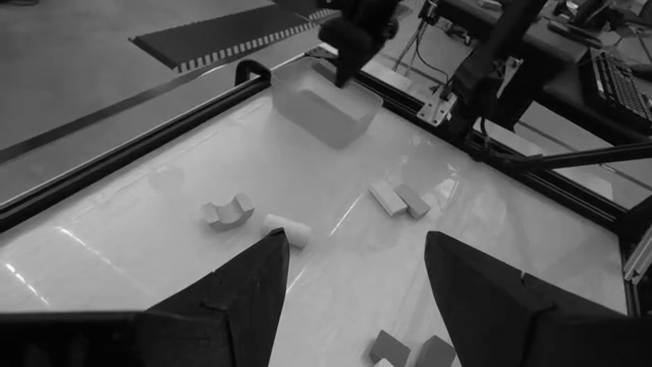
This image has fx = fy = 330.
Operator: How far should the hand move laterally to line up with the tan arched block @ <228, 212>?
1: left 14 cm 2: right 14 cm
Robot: 1
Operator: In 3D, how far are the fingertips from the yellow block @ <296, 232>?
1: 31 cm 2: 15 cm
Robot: 1
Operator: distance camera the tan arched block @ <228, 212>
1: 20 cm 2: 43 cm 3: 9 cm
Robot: 2
